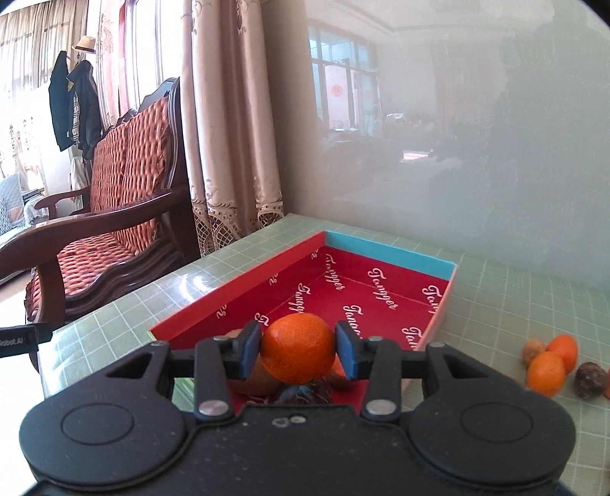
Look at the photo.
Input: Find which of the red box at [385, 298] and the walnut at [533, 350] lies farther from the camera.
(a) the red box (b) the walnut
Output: (a)
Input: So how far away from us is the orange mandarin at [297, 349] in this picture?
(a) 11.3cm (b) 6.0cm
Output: (a)
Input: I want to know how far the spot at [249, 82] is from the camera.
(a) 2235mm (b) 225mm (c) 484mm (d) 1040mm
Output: (c)
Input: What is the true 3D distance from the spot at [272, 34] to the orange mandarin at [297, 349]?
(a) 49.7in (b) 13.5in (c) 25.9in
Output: (c)
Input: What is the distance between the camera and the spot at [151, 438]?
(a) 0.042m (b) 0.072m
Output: (a)
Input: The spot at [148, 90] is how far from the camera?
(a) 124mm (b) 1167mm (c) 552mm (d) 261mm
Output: (b)
